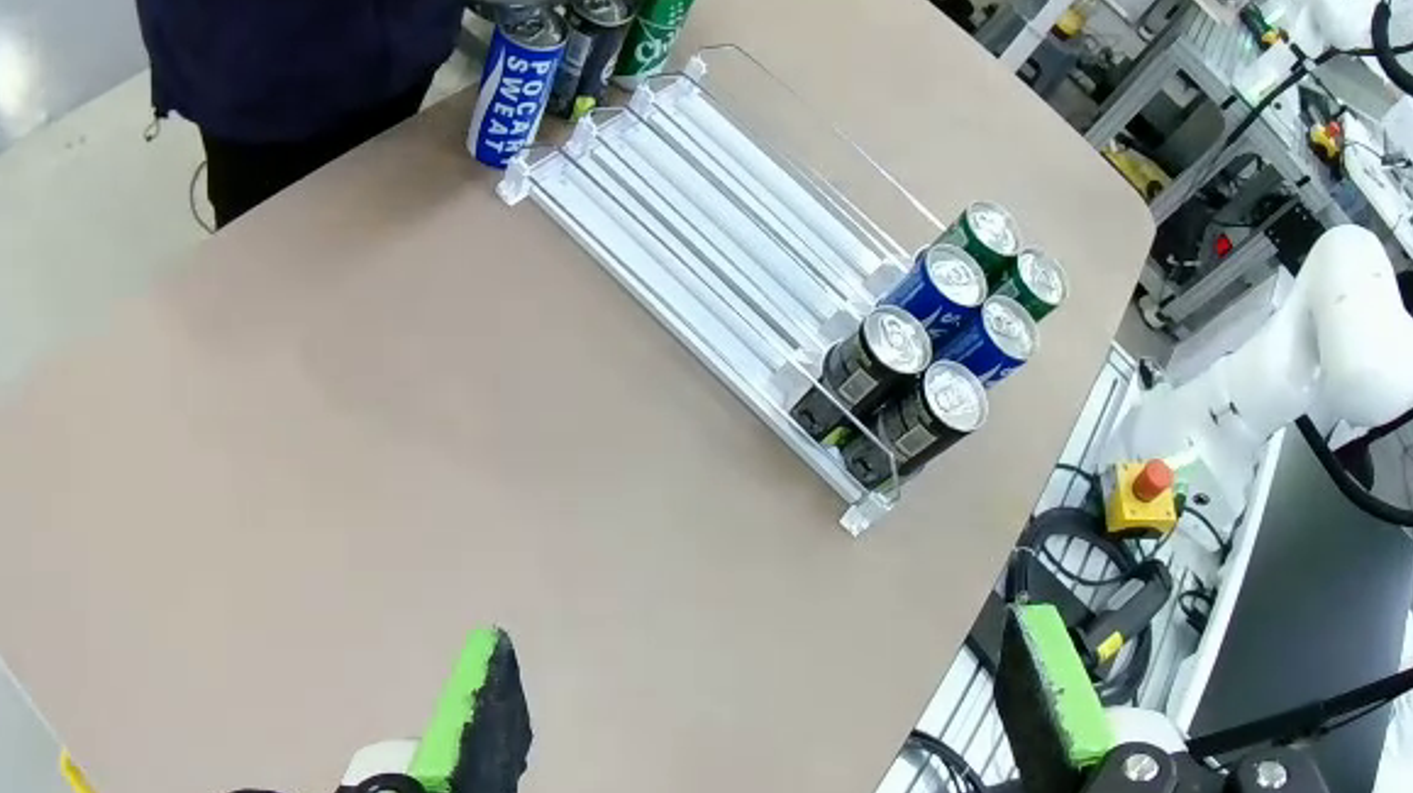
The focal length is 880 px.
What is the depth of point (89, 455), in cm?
46.0
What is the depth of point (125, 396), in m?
0.486
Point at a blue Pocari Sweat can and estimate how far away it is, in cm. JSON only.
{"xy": [943, 291], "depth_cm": 59.1}
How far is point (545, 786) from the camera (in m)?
0.481
